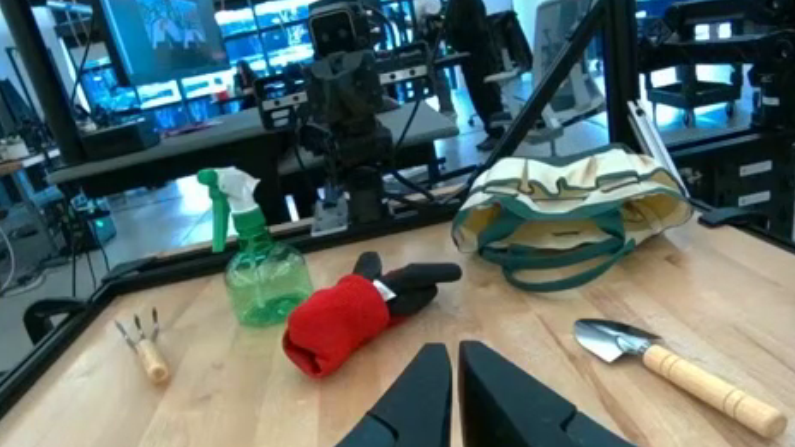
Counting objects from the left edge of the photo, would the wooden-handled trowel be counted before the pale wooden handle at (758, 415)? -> yes
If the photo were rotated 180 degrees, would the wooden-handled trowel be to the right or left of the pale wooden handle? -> right
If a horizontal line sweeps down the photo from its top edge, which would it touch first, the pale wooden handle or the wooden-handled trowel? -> the wooden-handled trowel
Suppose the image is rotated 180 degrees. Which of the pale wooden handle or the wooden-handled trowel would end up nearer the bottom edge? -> the wooden-handled trowel
